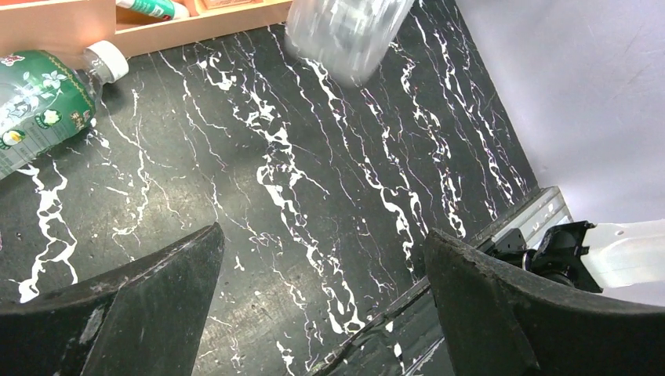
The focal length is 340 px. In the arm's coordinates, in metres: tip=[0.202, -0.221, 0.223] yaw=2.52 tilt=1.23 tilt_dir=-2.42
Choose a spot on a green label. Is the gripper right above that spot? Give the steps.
Green label: at (47, 103)
Where the gripper would land: (208, 265)
Error right in the image ~ -0.135 m
Error up in the image ~ 0.100 m
Image right, in the arm's axes = (cos(yaw), sin(yaw)) = (cos(2.52), sin(2.52)) = (-0.813, 0.582)
Image up, in the arm's axes = (-sin(yaw), cos(yaw)) = (-0.582, -0.813)
Move = error right * image right + error up * image up = -0.135 * (-0.813, 0.582) + 0.100 * (-0.582, -0.813) = (0.052, -0.160) m
Goal = tip + move = (0.202, -0.221) + (0.052, -0.160) = (0.254, -0.381) m
Length of the move = sqrt(0.052**2 + (-0.160)**2) = 0.168 m
Lined up (within 0.02 m)? 0.168 >= 0.02, so no
